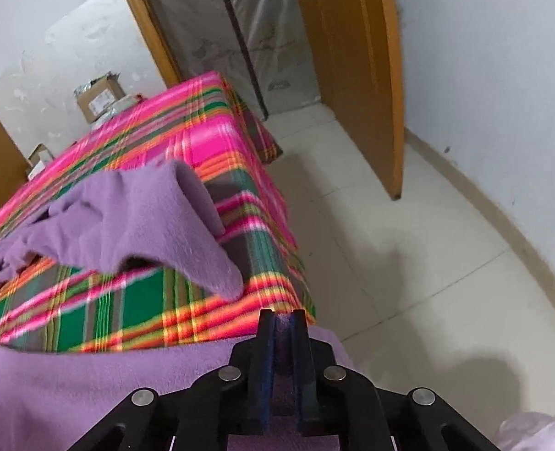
What depth would a depth sensor at the camera report for point <389, 305>?
Answer:
Approx. 850 millimetres
Let me know the depth of point <187, 45>.
Answer:
Approx. 1330 millimetres
How much distance separates the camera from point <280, 429>?
Answer:
Approx. 101 millimetres
I need the actual distance from point <109, 144> to point <389, 305>, not the on-screen one.
Answer:
Approx. 887 millimetres
What's the z-distance of point <458, 178> from the camera?
Answer:
Approx. 1018 millimetres
Give the depth of point <109, 144> relative to the camera.
Answer:
Approx. 429 millimetres
Point <178, 407>: more than 43 millimetres from the lens or not? Return a boolean.
Answer:
True
Tell me the distance from the viewpoint to point <474, 367>.
Answer:
Approx. 622 millimetres
